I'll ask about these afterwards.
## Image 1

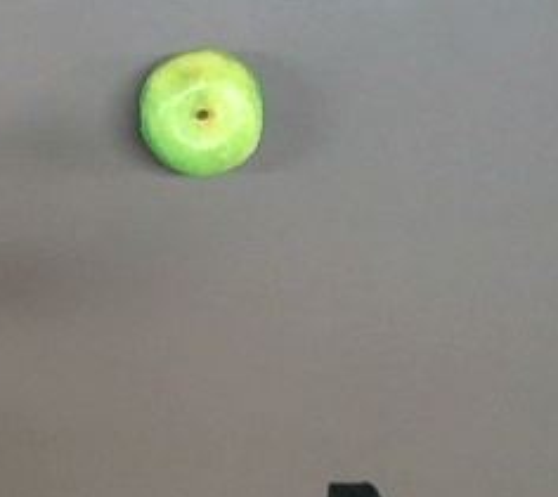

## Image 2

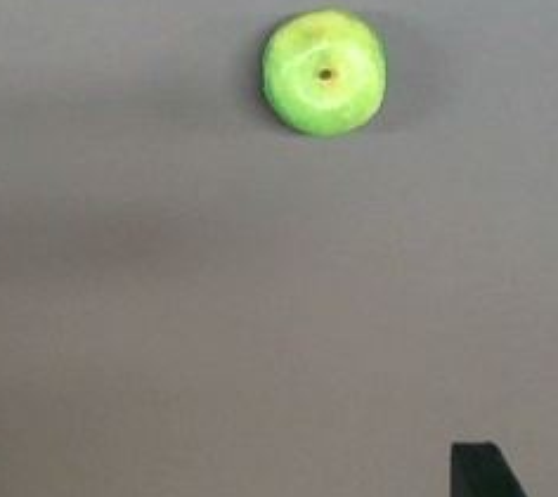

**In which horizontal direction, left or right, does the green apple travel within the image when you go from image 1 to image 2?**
right

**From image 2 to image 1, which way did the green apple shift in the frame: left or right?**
left

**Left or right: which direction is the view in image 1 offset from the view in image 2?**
right

